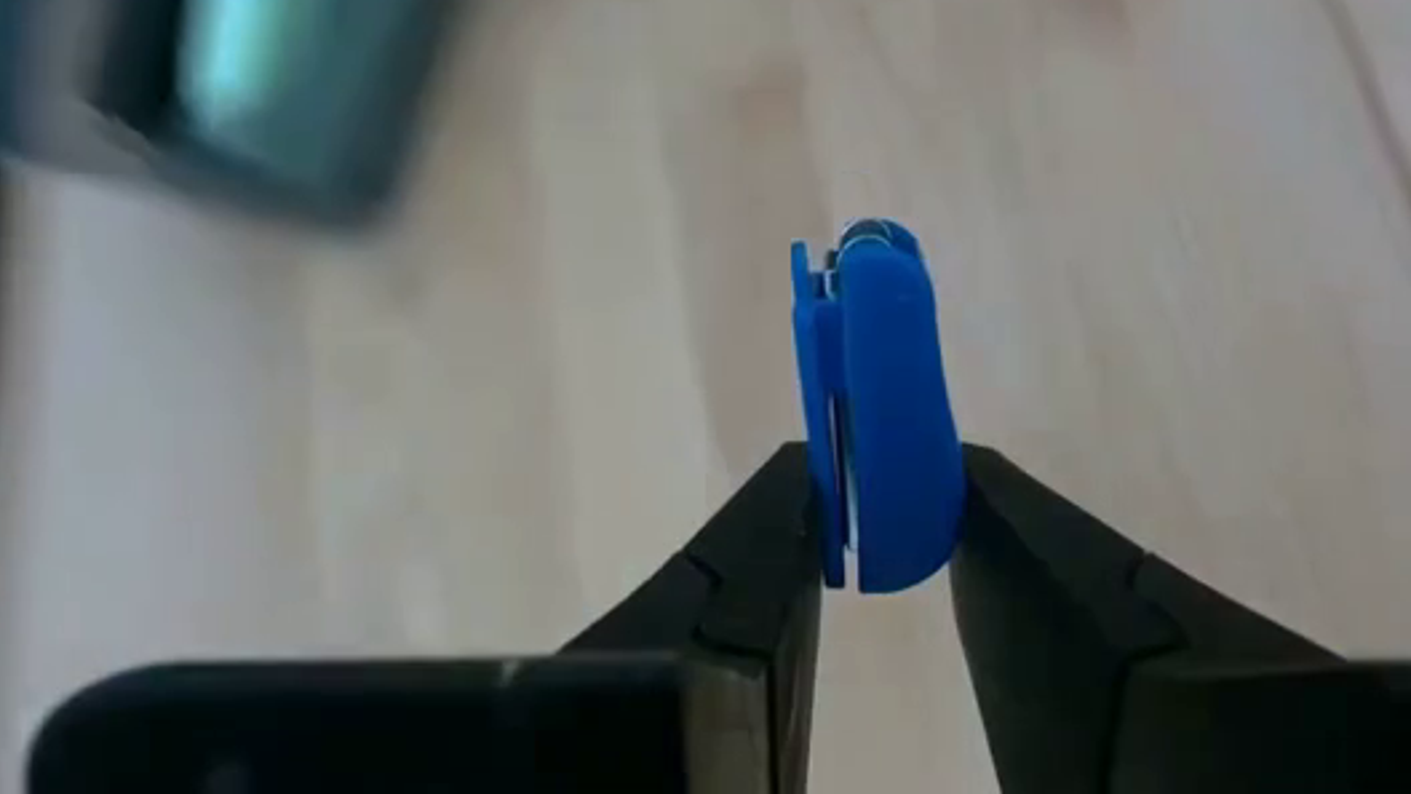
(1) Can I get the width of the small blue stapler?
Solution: approximately 0.015 meters
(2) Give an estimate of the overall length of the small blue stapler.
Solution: approximately 0.039 meters
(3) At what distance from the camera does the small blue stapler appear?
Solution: approximately 0.085 meters
